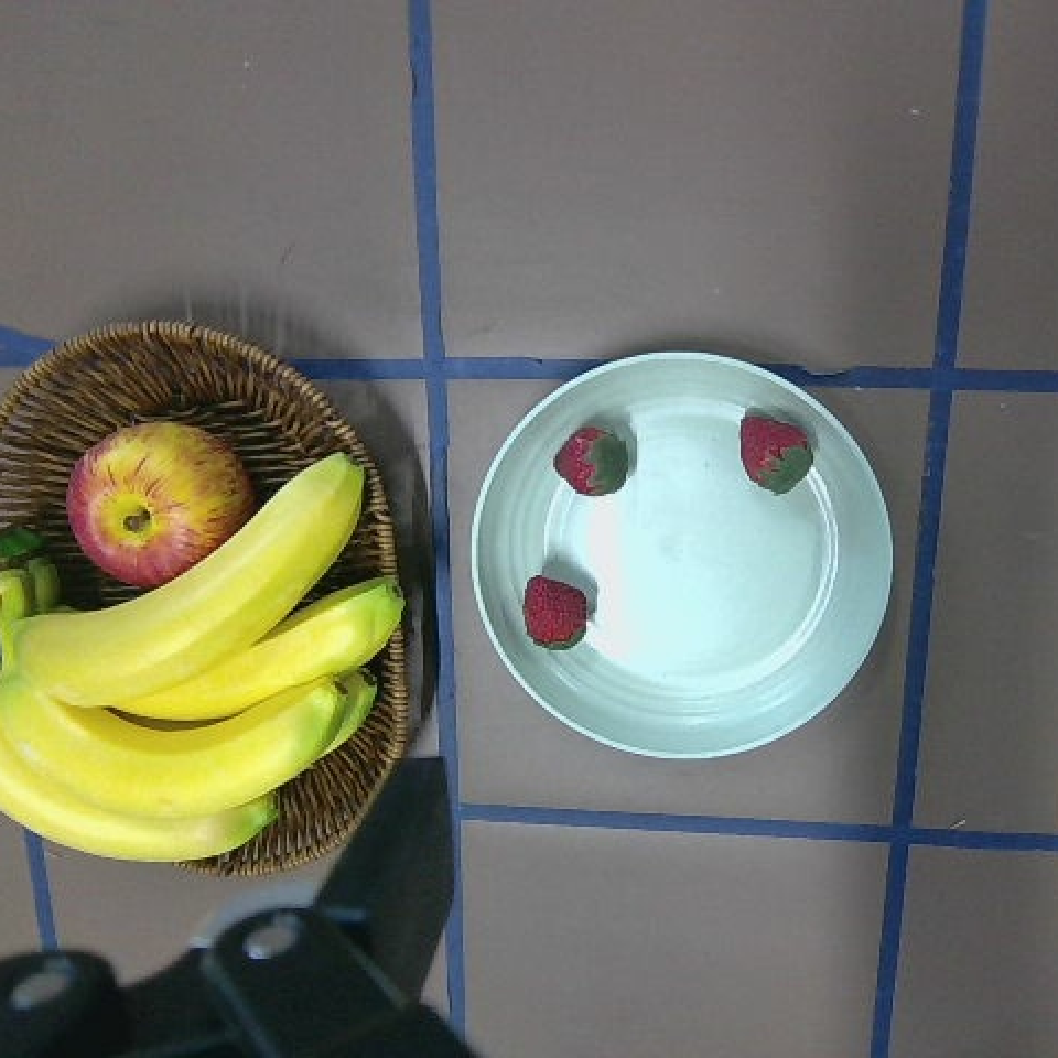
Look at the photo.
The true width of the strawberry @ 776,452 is 1.2 inches.
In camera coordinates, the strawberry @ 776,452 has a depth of 17.7 inches.
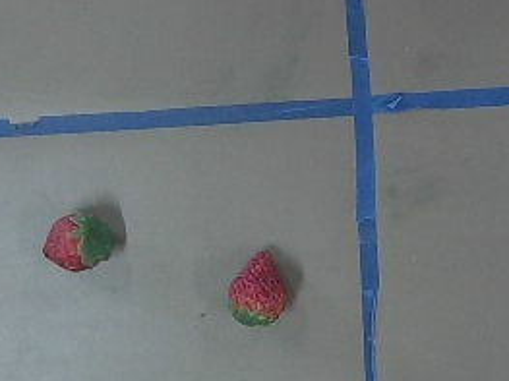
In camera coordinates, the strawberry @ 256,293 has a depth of 18.4 inches.
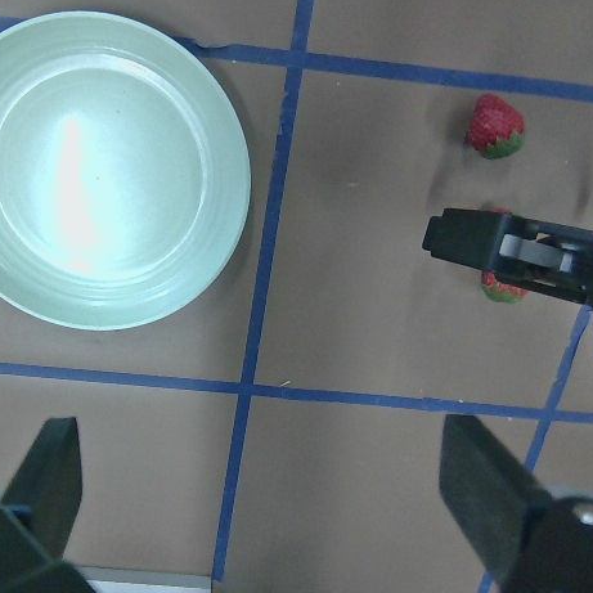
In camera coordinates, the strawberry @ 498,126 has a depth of 14.3 inches.
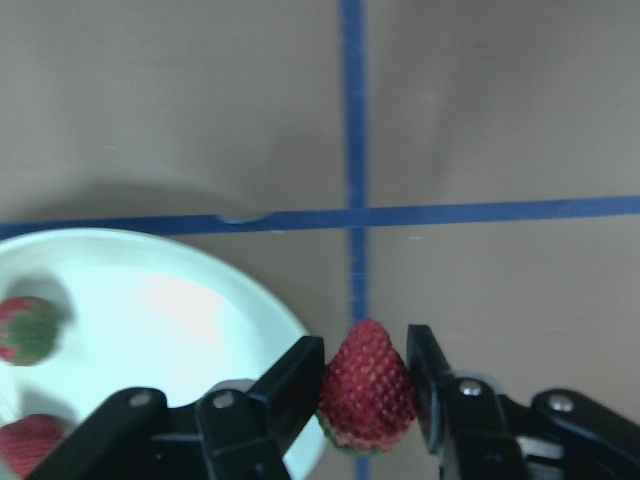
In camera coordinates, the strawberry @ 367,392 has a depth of 5.1 inches.
